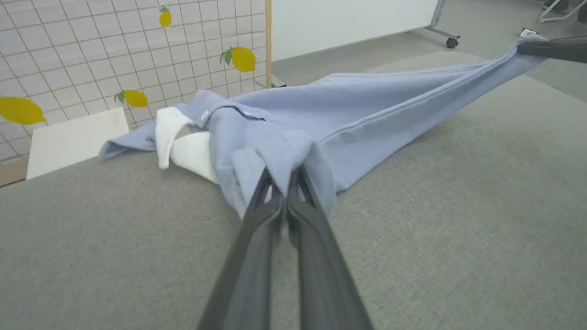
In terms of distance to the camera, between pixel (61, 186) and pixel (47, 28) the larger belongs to pixel (47, 28).
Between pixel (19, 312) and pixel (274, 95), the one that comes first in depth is pixel (19, 312).
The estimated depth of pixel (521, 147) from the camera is 322 mm.
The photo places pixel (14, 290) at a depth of 171 mm.
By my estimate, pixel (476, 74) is 261 mm from the camera.
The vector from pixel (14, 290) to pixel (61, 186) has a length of 106 mm.
